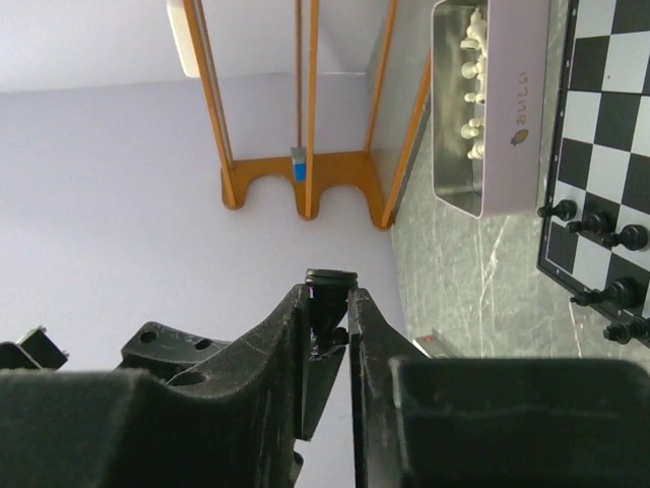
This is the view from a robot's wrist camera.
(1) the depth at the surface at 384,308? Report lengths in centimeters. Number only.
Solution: 85.1
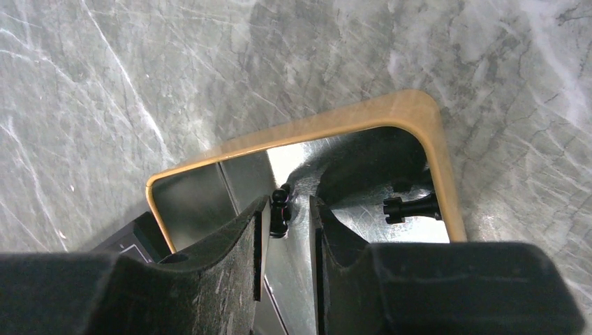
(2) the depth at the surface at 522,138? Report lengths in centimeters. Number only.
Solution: 10.8
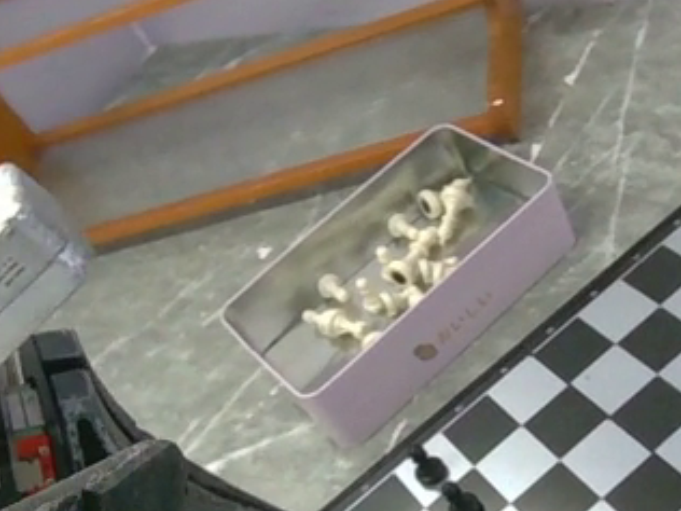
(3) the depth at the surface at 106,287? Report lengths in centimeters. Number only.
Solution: 75.1
